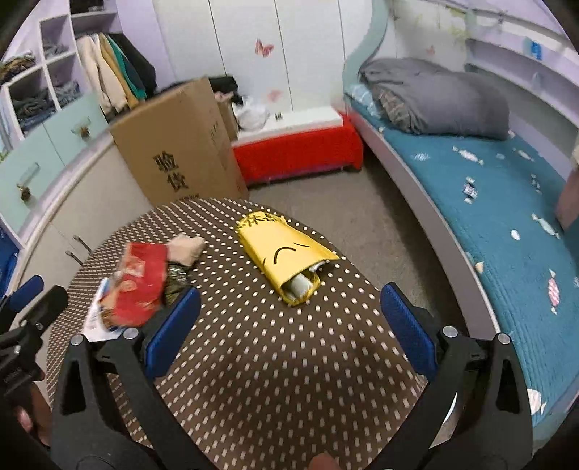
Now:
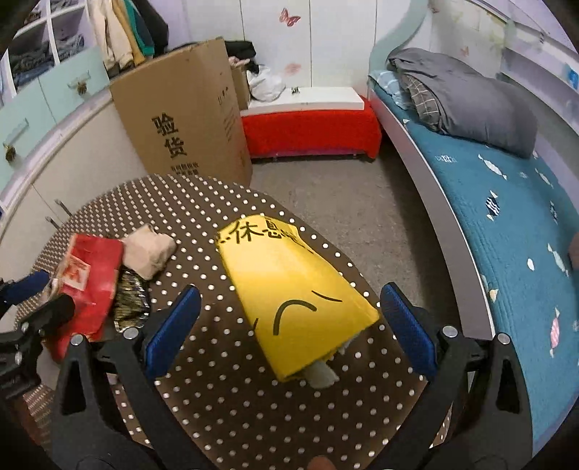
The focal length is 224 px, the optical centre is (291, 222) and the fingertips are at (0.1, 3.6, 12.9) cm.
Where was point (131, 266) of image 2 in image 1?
[175, 259]
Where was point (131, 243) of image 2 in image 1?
[173, 245]
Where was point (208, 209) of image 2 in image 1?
[224, 218]
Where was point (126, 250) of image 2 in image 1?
[169, 250]
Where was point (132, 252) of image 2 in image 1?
[174, 250]
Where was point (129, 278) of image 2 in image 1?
[174, 268]
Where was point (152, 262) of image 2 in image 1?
[191, 254]
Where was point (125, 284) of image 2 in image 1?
[172, 272]
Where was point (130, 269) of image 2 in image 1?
[175, 261]
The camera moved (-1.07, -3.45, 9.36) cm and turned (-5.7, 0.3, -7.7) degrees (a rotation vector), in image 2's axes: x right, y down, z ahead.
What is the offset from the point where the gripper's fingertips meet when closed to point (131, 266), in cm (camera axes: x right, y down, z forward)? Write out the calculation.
Same point in image 1: (175, 259)
Lens distortion: too large to triangulate
Depth ≈ 14.5 cm
Right of the camera ≈ -13.1 cm
Down from the camera ≈ 3.6 cm
Offset = (right, down, depth) - fingertips = (-13.1, 3.6, 14.5) - (0.1, 3.6, 12.9) = (-13.2, 0.0, 1.6) cm
Between the fingers? no
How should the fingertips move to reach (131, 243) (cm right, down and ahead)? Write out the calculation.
Same point in image 1: (173, 245)
Lens distortion: too large to triangulate
Depth ≈ 15.9 cm
Right of the camera ≈ -14.0 cm
Down from the camera ≈ 1.9 cm
Offset = (right, down, depth) - fingertips = (-14.0, 1.9, 15.9) - (0.1, 3.6, 12.9) = (-14.1, -1.7, 3.0) cm
Between the fingers? no
